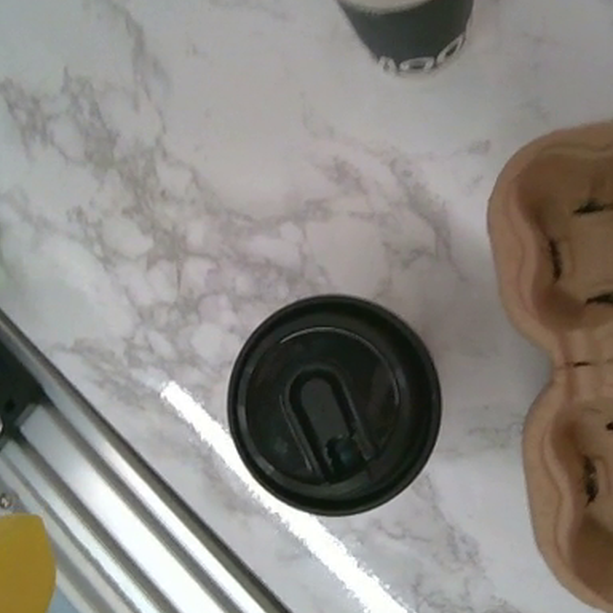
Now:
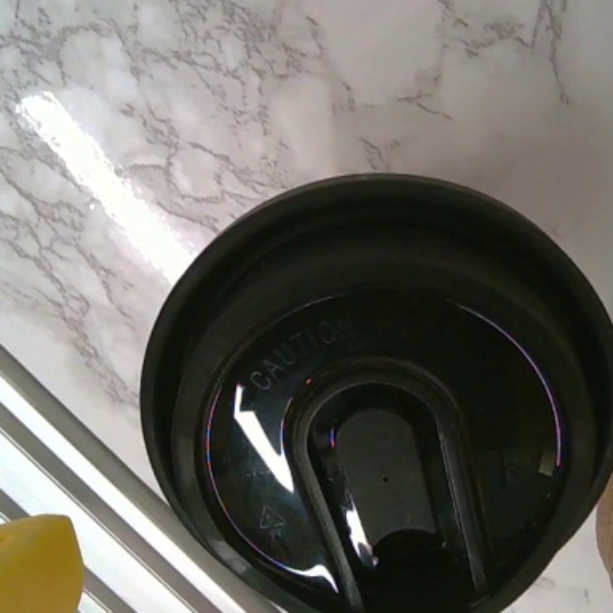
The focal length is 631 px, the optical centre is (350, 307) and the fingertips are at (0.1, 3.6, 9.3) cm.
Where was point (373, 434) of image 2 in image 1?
[316, 390]
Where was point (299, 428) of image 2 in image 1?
[284, 395]
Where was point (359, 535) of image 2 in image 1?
[317, 441]
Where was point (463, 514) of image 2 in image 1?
[359, 420]
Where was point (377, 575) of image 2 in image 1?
[328, 460]
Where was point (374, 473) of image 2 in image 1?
[319, 408]
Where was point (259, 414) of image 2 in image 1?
[269, 392]
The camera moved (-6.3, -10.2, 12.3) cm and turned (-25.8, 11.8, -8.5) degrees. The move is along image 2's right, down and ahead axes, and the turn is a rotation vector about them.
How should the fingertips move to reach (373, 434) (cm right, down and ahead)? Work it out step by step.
In image 1: (316, 390)
Lens distortion: small
Without the rotation = (316, 390) rotated by (25.8, -11.8, 8.5) degrees = (185, 79)
Parallax in y = 79 - 434 = -355 px
Pixels from centre = 79 - 307 = -228 px
Depth = (focal length · move down - pixels from centre · move ahead) / parallax = (631 · (-10.2) - (-228) · 12.3) / (-355) = (-6436.2 - (-2804.4)) / (-355) = -3631.8 / (-355) = 10.2 cm
Right of the camera = (x - centre x) · depth / focal length = (373 - 350) · 10.2 / 631 = 0.4 cm
Down from the camera = (y - centre y) · depth / focal length = (434 - 307) · 10.2 / 631 = 2.1 cm
Offset = (right, down, depth) - fingertips = (0.4, 2.1, 10.2) - (0.1, 3.6, 9.3) = (0.3, -1.5, 0.9) cm
Would closing now pinch that exact spot? no
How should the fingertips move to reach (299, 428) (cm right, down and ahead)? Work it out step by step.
In image 1: (284, 395)
Lens distortion: small
Without the rotation = (284, 395) rotated by (25.8, -11.8, 8.5) degrees = (149, 78)
Parallax in y = 78 - 428 = -350 px
Pixels from centre = 78 - 307 = -229 px
Depth = (focal length · move down - pixels from centre · move ahead) / parallax = (631 · (-10.2) - (-229) · 12.3) / (-350) = (-6436.2 - (-2816.7)) / (-350) = -3619.5 / (-350) = 10.3 cm
Right of the camera = (x - centre x) · depth / focal length = (299 - 350) · 10.3 / 631 = -0.8 cm
Down from the camera = (y - centre y) · depth / focal length = (428 - 307) · 10.3 / 631 = 2.0 cm
Offset = (right, down, depth) - fingertips = (-0.8, 2.0, 10.3) - (0.1, 3.6, 9.3) = (-0.9, -1.6, 1.0) cm
Would closing now pinch that exact spot? no
